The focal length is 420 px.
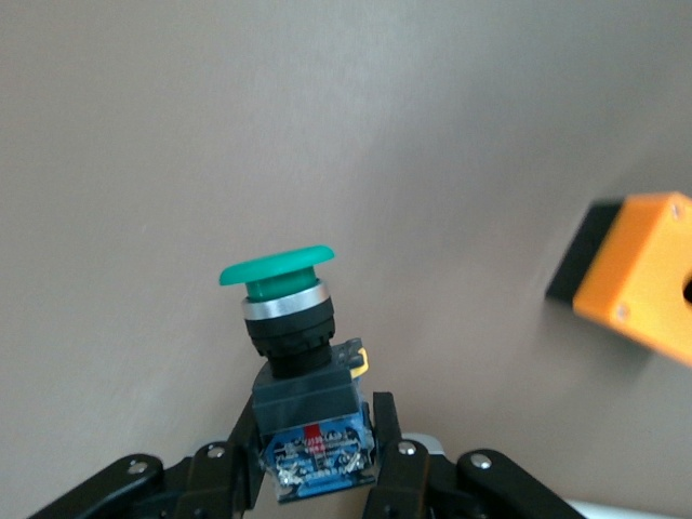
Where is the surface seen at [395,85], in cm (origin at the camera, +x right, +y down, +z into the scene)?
(2.9, -10.7, 25.4)

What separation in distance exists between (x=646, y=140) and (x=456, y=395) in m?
0.206

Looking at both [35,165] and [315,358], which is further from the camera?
[35,165]

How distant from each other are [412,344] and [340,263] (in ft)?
0.232

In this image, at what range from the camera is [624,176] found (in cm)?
26.8

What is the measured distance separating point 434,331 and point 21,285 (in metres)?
0.257

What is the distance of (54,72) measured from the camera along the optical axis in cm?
24.1

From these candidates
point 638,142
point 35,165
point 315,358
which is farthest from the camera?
point 638,142

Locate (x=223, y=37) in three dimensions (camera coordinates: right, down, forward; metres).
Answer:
(-0.074, -0.132, 0.245)

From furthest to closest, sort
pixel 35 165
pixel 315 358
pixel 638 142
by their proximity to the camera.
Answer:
1. pixel 638 142
2. pixel 35 165
3. pixel 315 358

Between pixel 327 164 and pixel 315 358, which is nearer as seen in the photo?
pixel 315 358

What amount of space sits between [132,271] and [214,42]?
146 millimetres

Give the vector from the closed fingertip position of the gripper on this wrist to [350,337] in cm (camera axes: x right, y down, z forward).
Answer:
(1.2, -1.1, 10.4)

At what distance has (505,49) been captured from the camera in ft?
0.840

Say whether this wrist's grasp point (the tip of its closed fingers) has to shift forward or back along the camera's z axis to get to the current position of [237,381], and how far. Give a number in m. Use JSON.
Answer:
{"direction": "forward", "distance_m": 0.103}

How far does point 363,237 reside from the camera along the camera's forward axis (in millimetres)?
262

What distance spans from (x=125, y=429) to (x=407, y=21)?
30.9 cm

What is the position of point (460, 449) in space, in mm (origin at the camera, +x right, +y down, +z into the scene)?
(75, 126, 279)

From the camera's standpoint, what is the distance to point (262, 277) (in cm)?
12.8

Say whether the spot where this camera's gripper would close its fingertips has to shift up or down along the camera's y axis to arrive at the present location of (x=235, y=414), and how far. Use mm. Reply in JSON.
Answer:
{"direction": "down", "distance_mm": 39}

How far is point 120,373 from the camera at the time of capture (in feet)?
0.858

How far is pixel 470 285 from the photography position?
26.9cm

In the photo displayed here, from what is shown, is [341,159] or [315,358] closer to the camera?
[315,358]

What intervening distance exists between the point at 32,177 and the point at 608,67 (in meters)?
0.359

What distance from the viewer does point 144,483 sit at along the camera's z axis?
0.338 feet

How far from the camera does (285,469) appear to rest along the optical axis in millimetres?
132

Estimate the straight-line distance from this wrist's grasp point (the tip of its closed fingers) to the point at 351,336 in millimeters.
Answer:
106
